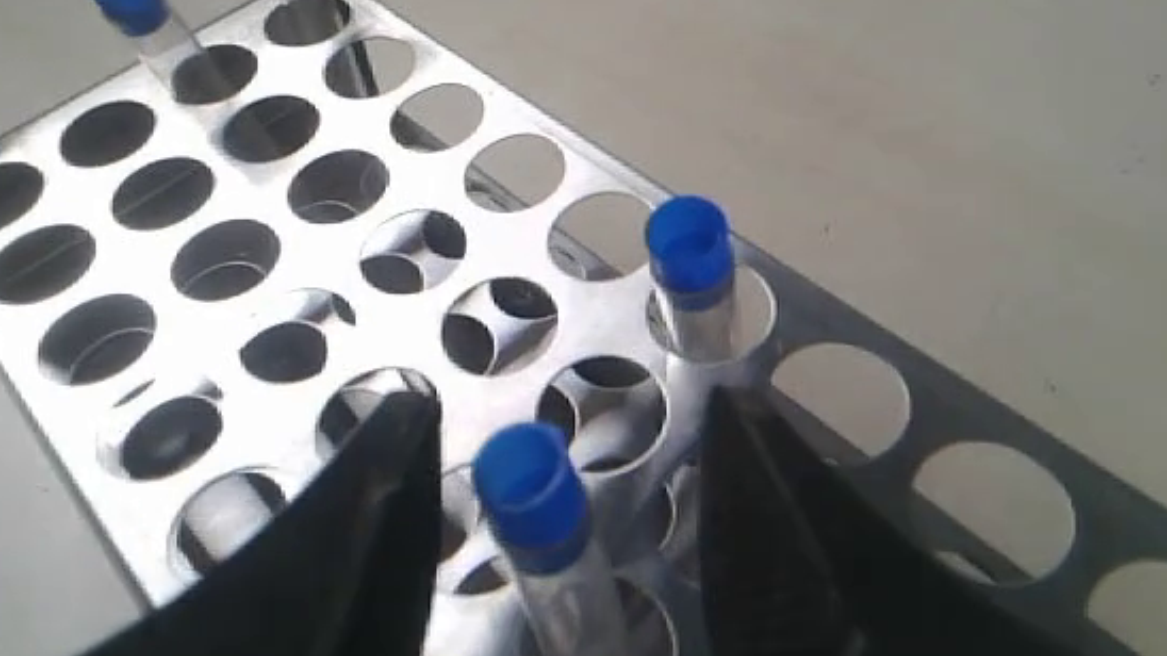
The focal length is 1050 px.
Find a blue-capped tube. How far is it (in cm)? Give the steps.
Pixel: (688, 237)
Opposite edges: (659, 285), (733, 273)
Size in pixels = √((733 - 659)² + (285 - 273)²) = 75 px
Actual size ≈ 1.1 cm
Distance = focal length × actual size / size in pixels = 1050 × 1.1 / 75 = 15.4 cm
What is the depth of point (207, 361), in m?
0.186
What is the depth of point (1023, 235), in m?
0.289
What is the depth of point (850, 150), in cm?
31.9
